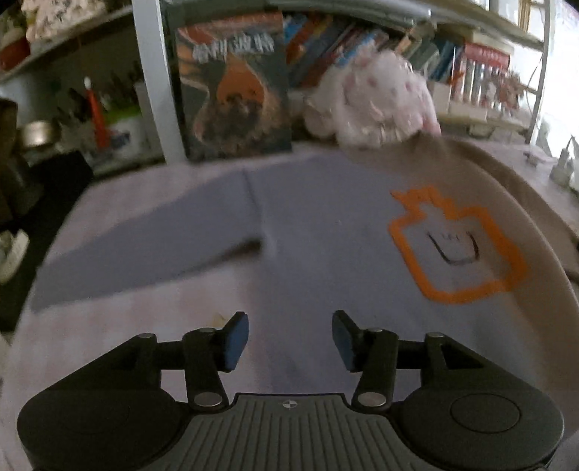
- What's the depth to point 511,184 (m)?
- roughly 0.321 m
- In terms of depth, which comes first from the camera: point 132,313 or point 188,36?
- point 132,313
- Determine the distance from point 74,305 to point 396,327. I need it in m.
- roughly 0.305 m
